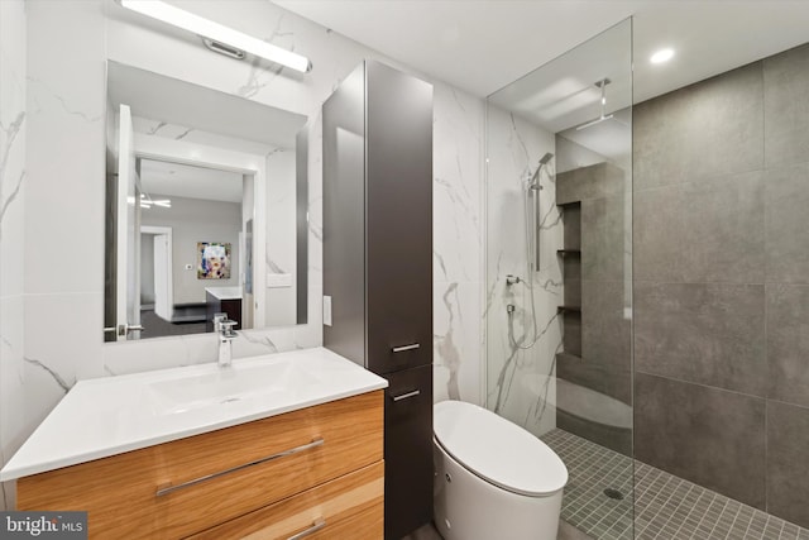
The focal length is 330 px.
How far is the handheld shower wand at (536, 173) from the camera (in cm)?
204.9
